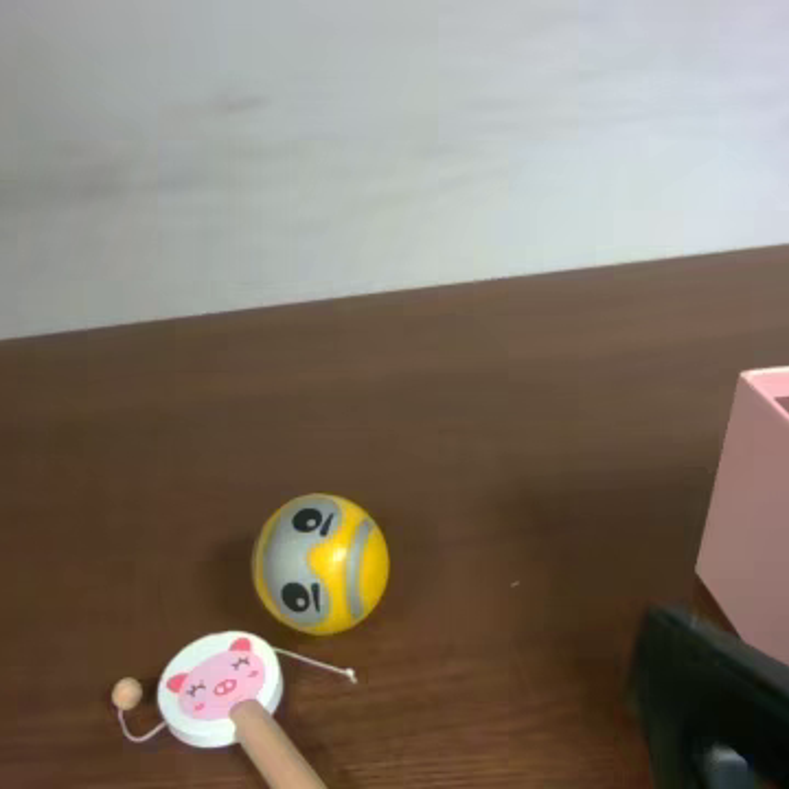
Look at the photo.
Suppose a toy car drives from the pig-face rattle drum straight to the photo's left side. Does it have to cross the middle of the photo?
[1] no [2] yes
[1]
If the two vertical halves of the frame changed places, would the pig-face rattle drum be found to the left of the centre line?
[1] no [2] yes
[1]
